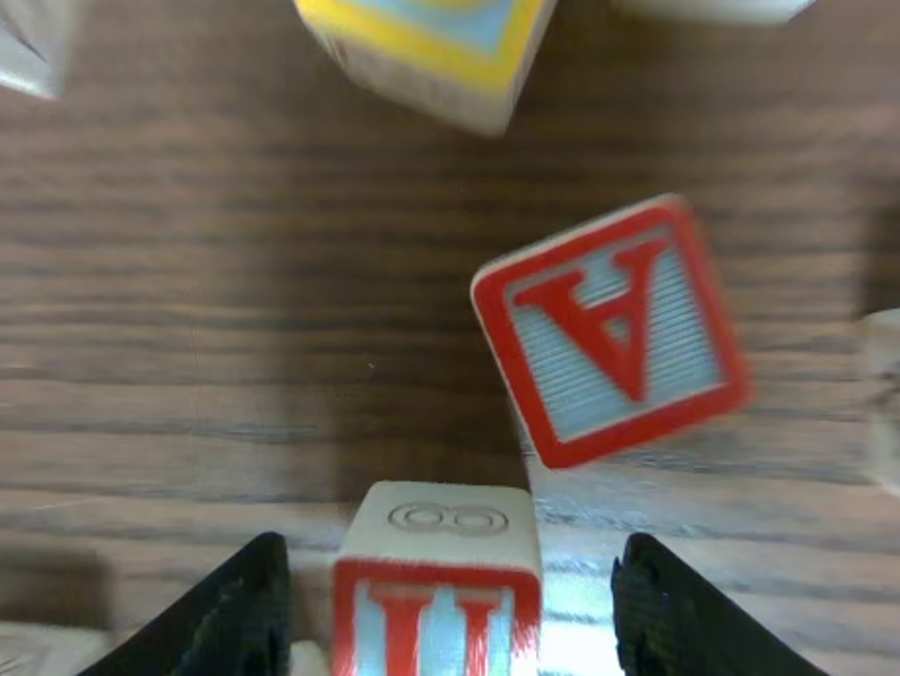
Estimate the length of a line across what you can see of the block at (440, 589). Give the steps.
Physical span ≈ 2.9 cm
Opposite edges: (335, 589), (539, 589)
Apparent span = 539 - 335 = 204 px
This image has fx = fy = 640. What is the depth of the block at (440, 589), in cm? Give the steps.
Distance from the camera = focal length * physical span / apparent span = 640 * 2.9 / 204 = 9.1 cm
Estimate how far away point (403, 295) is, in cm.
11.4
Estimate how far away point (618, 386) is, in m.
0.083
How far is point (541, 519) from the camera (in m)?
0.119
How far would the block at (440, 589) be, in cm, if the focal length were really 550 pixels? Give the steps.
Distance from the camera = focal length * physical span / apparent span = 550 * 2.9 / 204 = 7.8 cm
